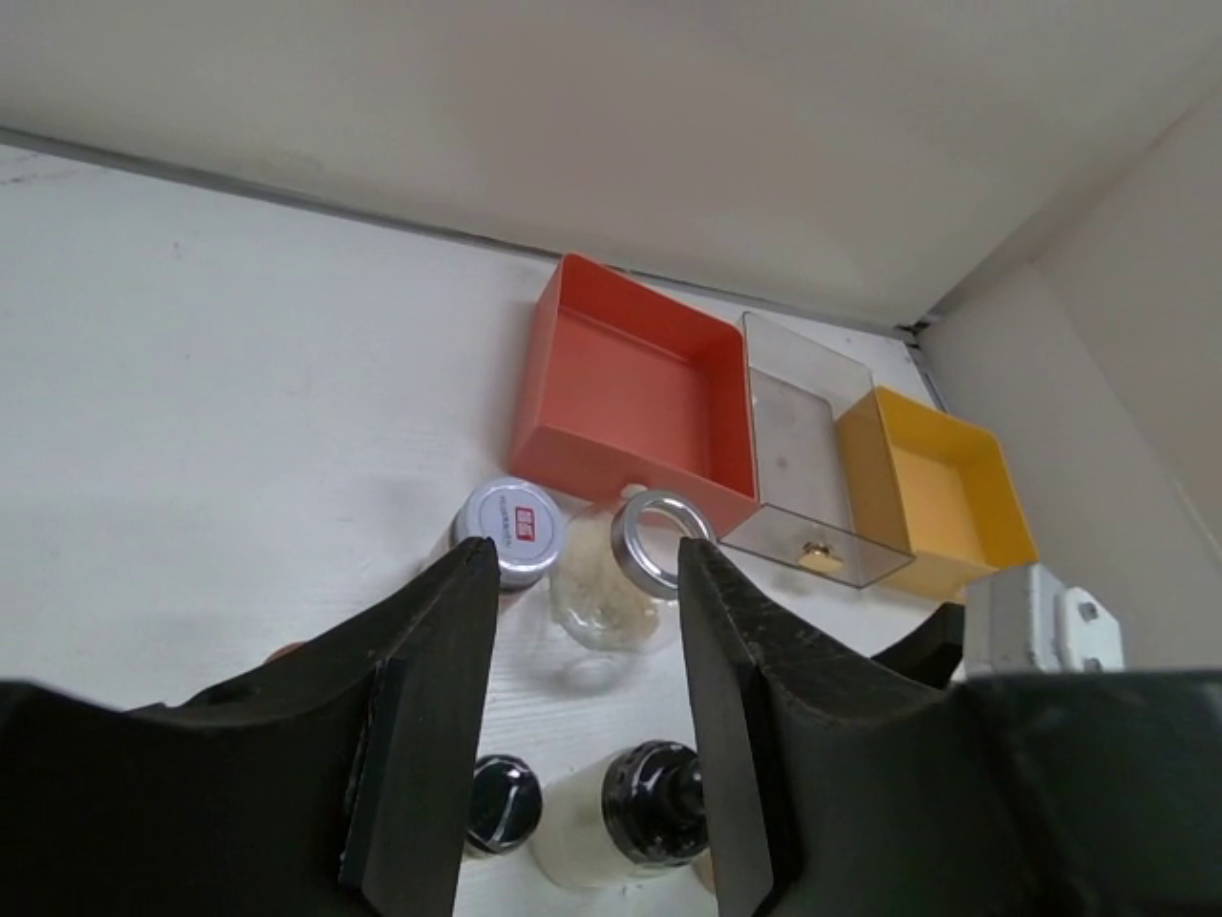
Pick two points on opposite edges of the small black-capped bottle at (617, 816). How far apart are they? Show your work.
Actual size ~ 6.3 cm
Edge pixels: (603, 761), (635, 881)
Size in pixels = sqrt((635 - 603)**2 + (881 - 761)**2) = 124 px
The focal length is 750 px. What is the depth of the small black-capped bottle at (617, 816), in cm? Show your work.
Distance from the camera = focal length * actual size / size in pixels = 750 * 6.3 / 124 = 38.1 cm
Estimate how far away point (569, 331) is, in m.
0.655
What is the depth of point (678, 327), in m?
0.678
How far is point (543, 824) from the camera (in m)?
0.418
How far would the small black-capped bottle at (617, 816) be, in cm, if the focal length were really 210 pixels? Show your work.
Distance from the camera = focal length * actual size / size in pixels = 210 * 6.3 / 124 = 10.7 cm
